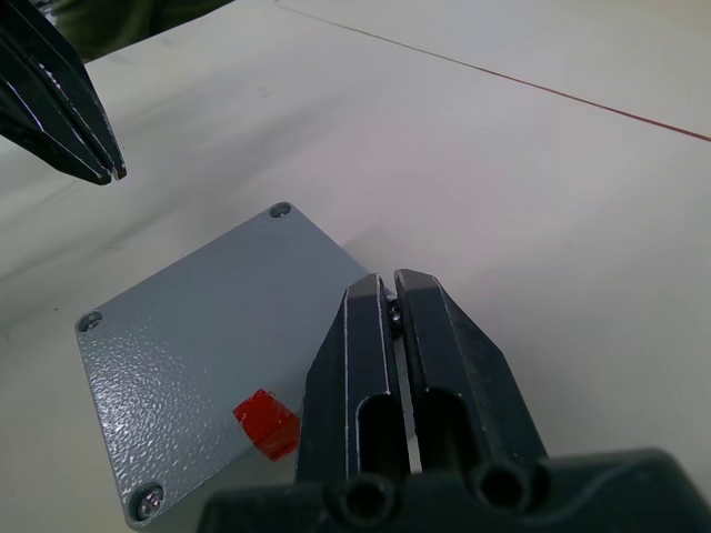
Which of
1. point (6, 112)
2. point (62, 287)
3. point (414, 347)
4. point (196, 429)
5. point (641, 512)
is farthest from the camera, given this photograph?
point (62, 287)

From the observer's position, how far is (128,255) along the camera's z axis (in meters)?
0.223

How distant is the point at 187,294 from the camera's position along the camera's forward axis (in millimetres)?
132

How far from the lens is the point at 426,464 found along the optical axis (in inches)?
2.58

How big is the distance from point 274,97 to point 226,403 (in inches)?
11.70

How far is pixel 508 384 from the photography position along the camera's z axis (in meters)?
0.065

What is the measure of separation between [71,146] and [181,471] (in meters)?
0.117

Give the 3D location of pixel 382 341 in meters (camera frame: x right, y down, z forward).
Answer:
(0.004, 0.013, 0.073)

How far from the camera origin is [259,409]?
9.9 centimetres

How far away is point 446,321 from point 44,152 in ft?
0.507

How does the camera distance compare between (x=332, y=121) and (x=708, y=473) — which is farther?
(x=332, y=121)

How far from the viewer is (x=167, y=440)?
0.100 meters

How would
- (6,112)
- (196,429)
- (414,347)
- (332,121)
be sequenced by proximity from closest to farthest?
1. (414,347)
2. (196,429)
3. (6,112)
4. (332,121)

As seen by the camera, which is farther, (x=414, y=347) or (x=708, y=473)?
(x=708, y=473)

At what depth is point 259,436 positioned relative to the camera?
9.4cm

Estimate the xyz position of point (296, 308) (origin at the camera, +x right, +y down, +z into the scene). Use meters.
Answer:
(-0.017, 0.012, 0.121)

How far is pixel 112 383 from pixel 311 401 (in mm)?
75

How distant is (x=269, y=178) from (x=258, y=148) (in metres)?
0.041

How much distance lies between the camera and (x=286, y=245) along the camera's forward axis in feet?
0.464

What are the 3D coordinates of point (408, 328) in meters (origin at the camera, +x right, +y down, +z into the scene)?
(0.009, 0.011, 0.078)

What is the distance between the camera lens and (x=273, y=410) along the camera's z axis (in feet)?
0.321

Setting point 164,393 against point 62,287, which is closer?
point 164,393

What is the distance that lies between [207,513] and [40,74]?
0.516 feet
